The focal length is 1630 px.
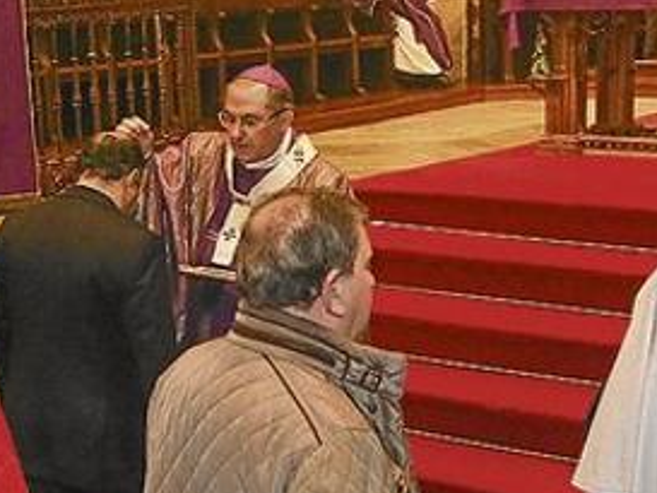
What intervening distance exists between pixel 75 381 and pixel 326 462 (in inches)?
77.9

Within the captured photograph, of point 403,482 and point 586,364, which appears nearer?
point 403,482

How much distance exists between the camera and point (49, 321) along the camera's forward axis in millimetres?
4400

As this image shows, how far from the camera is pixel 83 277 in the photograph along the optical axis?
171 inches

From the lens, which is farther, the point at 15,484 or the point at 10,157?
the point at 10,157

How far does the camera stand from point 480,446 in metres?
6.40

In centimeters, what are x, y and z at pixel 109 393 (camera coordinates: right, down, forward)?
(-60, 40, 442)

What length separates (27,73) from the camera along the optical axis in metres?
7.92

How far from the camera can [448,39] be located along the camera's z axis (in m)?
14.0

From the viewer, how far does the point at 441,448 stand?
6397 millimetres

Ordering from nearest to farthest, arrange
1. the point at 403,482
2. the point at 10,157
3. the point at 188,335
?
the point at 403,482
the point at 188,335
the point at 10,157

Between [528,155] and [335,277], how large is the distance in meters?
6.78

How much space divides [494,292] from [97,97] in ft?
9.63

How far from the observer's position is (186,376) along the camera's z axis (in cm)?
277

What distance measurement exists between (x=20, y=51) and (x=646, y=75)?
6.43 meters

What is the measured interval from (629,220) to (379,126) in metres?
4.91

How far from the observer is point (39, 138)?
9121 millimetres

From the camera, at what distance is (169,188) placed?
567cm

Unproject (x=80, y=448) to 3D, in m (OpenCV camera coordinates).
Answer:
(-0.68, 0.55, 4.40)

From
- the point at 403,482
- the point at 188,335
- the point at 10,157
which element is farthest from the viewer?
the point at 10,157

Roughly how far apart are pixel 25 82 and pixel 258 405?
5.56 meters

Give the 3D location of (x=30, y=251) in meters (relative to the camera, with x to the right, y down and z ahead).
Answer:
(-0.81, 0.01, 4.39)

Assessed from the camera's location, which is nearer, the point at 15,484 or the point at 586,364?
the point at 15,484
